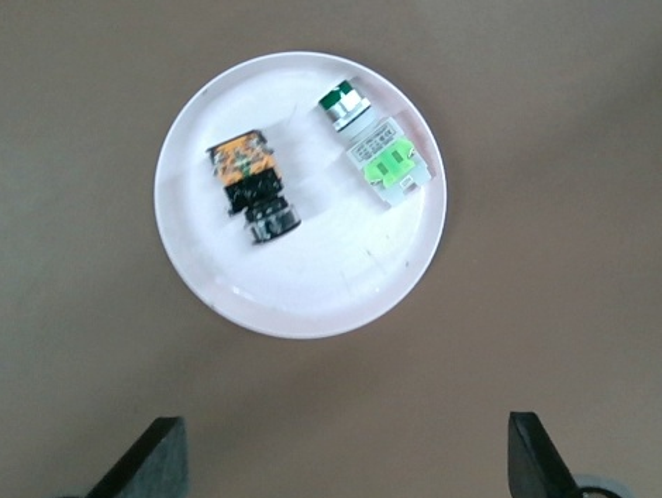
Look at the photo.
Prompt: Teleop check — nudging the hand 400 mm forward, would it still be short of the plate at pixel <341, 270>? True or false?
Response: false

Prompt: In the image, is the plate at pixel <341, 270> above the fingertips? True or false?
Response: true

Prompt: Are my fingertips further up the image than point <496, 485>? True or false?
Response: true

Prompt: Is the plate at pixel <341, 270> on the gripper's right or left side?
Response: left

